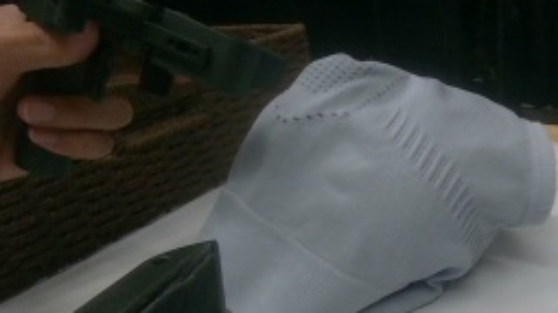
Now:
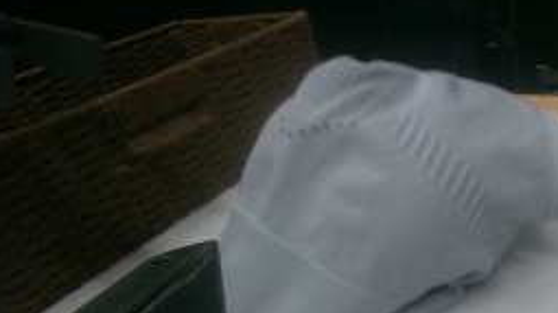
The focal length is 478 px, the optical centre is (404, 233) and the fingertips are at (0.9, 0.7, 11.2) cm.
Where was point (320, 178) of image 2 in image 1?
[311, 164]
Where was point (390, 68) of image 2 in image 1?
[384, 68]
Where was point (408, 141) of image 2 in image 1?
[397, 133]
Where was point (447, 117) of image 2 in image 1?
[435, 115]
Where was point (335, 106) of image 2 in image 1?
[330, 98]
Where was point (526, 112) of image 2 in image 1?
[508, 118]
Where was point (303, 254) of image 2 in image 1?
[288, 237]
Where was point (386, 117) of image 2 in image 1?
[378, 110]
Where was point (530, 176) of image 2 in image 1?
[510, 175]
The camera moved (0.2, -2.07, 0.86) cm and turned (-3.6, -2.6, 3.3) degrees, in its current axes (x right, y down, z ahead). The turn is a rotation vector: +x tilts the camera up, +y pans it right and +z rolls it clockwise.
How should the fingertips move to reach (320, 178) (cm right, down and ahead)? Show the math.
Match in image 1: (311, 164)
Lens distortion: small
Corrected for the turn = (311, 164) rotated by (3.6, 2.6, -3.3) degrees = (328, 139)
Parallax in y = 139 - 178 = -39 px
Pixels from centre = 139 - 233 = -94 px
Depth = (focal length × move down - pixels from centre × move ahead) / parallax = (478 × (-2.07) - (-94) × 0.86) / (-39) = (-989.46 - (-80.84)) / (-39) = -908.62 / (-39) = 23.3 cm
Right of the camera = (x - centre x) × depth / focal length = (320 - 404) × 23.3 / 478 = -4.1 cm
Down from the camera = (y - centre y) × depth / focal length = (178 - 233) × 23.3 / 478 = -2.7 cm
From the fingertips = (right, down, depth) - fingertips = (-4.1, -2.7, 23.3) - (0.9, 0.7, 11.2) = (-5.0, -3.4, 12.1) cm
Between the fingers? no
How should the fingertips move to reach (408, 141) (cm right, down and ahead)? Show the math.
Match in image 1: (397, 133)
Lens distortion: small
Corrected for the turn = (397, 133) rotated by (3.6, 2.6, -3.3) degrees = (412, 101)
Parallax in y = 101 - 141 = -40 px
Pixels from centre = 101 - 233 = -132 px
Depth = (focal length × move down - pixels from centre × move ahead) / parallax = (478 × (-2.07) - (-132) × 0.86) / (-40) = (-989.46 - (-113.52)) / (-40) = -875.94 / (-40) = 21.9 cm
Right of the camera = (x - centre x) × depth / focal length = (408 - 404) × 21.9 / 478 = 0.2 cm
Down from the camera = (y - centre y) × depth / focal length = (141 - 233) × 21.9 / 478 = -4.2 cm
From the fingertips = (right, down, depth) - fingertips = (0.2, -4.2, 21.9) - (0.9, 0.7, 11.2) = (-0.7, -4.9, 10.7) cm
Between the fingers? no
